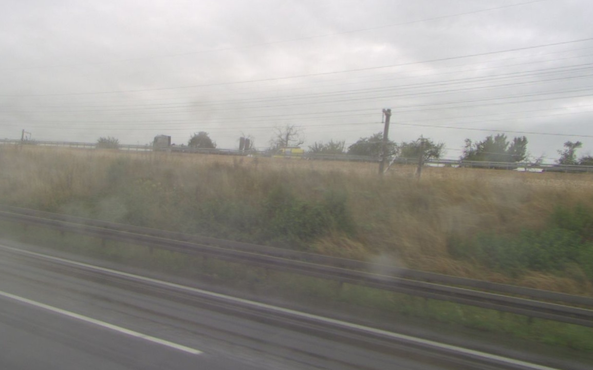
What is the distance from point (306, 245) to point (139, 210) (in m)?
6.65

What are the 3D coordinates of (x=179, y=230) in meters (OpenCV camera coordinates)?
(-4.20, 1.57, 17.71)

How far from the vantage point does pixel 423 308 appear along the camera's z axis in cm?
1121

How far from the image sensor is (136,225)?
18.5 meters

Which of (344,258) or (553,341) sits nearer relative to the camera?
(553,341)

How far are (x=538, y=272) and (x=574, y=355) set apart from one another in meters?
3.96

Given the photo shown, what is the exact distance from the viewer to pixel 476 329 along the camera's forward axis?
1058 cm

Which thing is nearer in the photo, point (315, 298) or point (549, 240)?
point (315, 298)

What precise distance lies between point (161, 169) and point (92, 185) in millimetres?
3333

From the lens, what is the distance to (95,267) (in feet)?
36.7

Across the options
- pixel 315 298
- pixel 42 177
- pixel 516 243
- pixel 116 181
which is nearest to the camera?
pixel 315 298

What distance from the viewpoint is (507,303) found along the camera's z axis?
35.3ft

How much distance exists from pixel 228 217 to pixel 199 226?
3.69 feet

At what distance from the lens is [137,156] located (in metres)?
26.8

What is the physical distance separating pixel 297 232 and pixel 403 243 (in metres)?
3.22

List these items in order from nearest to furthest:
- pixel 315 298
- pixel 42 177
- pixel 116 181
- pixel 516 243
pixel 315 298
pixel 516 243
pixel 116 181
pixel 42 177

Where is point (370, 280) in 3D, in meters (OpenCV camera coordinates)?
(1.65, 2.13, 11.86)

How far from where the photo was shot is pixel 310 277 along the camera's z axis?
41.0 feet

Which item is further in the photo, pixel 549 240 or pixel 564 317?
pixel 549 240

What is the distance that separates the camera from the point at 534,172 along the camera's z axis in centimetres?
6401

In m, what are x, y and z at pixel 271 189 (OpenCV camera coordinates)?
(-1.08, 0.16, 20.98)

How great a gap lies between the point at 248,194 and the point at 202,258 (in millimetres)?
6633

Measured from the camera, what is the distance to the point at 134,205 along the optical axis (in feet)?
66.9
